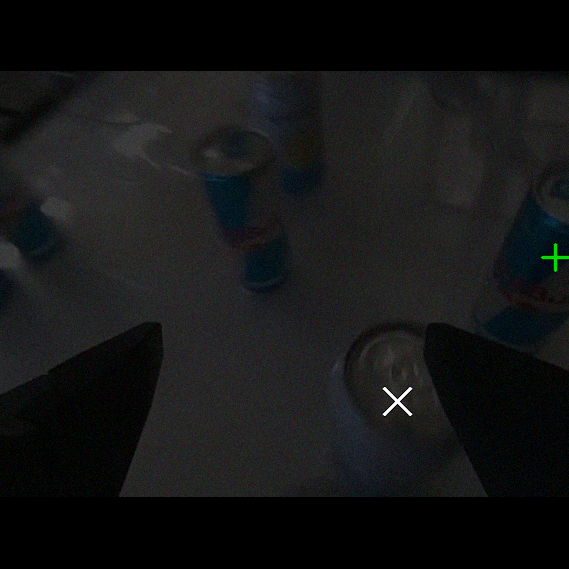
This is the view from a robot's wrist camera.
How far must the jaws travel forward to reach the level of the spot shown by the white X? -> Approx. 1.9 inches
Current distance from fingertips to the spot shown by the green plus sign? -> Approx. 6.8 inches
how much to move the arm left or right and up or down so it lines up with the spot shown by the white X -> Right 1.8 inches, down 2.2 inches
